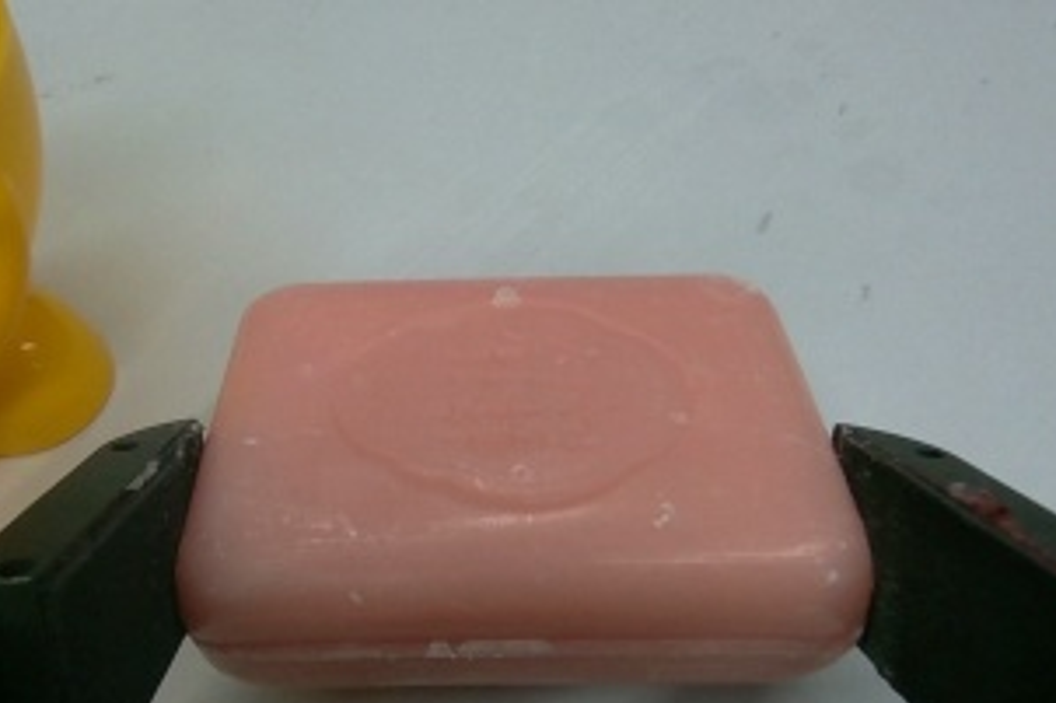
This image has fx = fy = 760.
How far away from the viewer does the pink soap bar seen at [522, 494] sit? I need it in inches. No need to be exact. 3
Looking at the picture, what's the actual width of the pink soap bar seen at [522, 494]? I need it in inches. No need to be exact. 2
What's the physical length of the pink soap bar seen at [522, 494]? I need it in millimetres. 69
